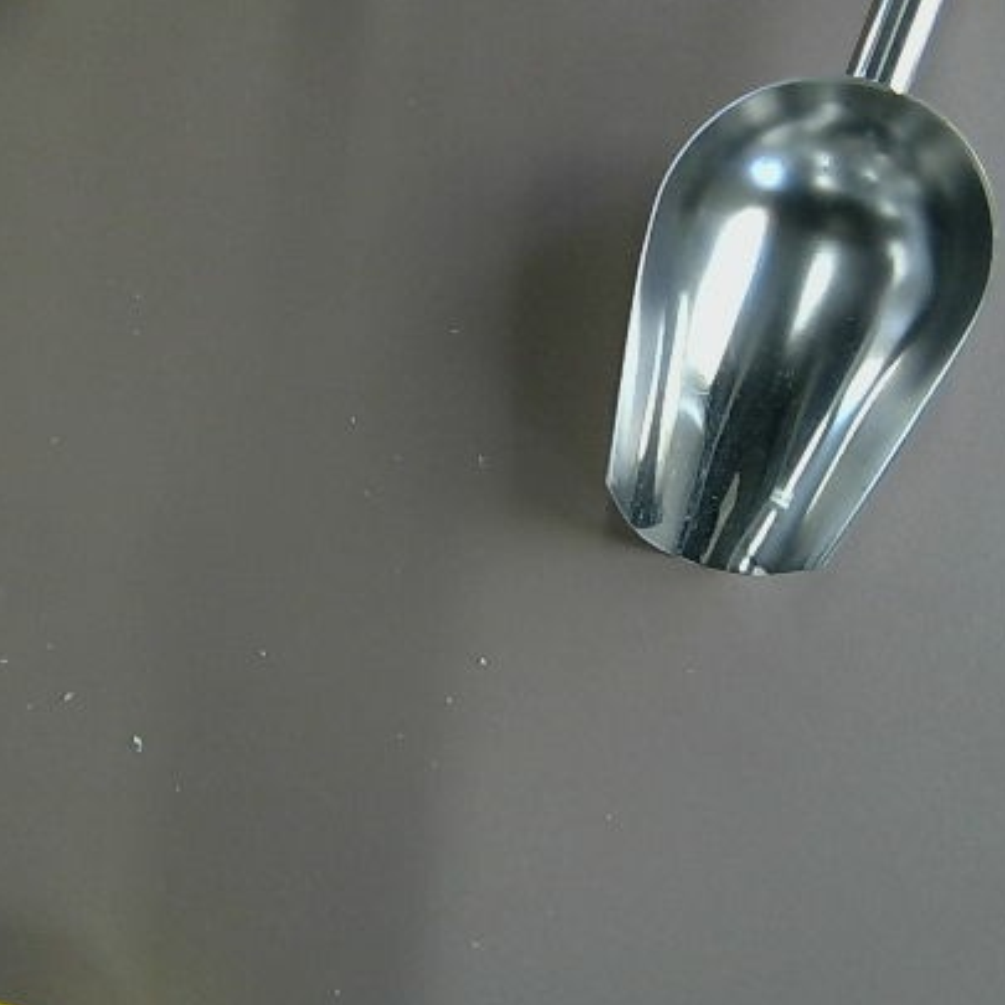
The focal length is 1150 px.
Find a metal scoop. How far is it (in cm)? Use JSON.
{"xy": [820, 234], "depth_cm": 34.0}
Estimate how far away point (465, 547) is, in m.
0.361
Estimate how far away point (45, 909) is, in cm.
36.0
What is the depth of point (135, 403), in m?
0.372
